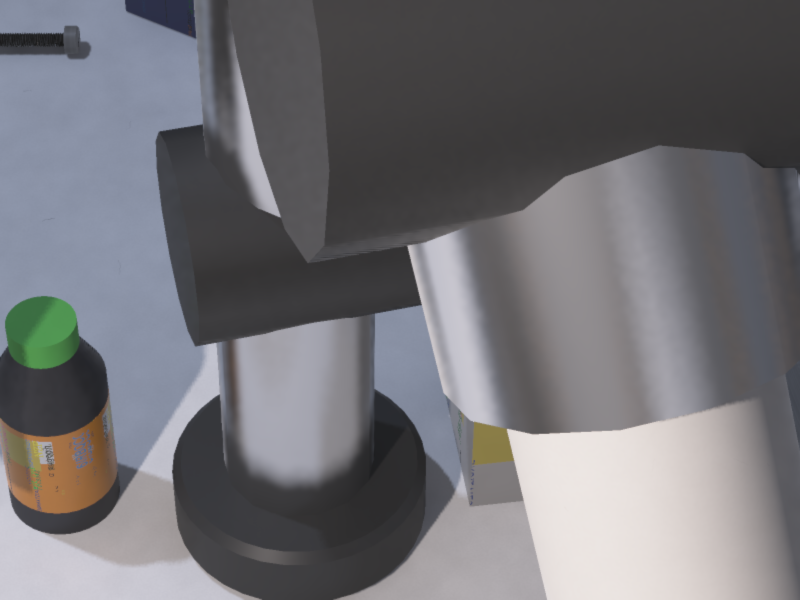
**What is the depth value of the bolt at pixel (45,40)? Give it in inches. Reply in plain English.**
It's 49.8 inches away.

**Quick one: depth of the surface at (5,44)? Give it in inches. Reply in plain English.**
It's about 49.8 inches away.

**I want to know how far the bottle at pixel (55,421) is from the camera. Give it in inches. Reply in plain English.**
It's roughly 38.7 inches from the lens.

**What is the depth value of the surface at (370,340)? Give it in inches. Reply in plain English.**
I'd estimate 37.7 inches.

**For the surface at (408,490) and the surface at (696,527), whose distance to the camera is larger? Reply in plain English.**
The surface at (408,490) is further away.

